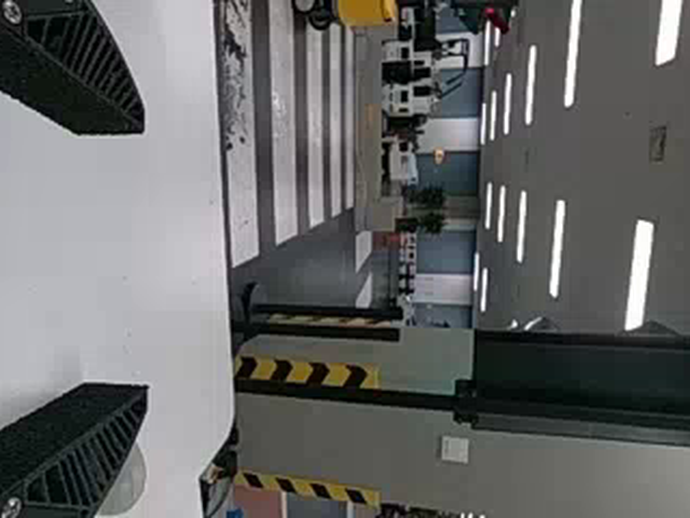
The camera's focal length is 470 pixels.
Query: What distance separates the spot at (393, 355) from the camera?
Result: 2.50 m
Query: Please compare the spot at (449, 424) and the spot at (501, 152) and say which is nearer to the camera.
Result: the spot at (449, 424)
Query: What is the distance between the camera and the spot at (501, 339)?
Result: 1.52 m
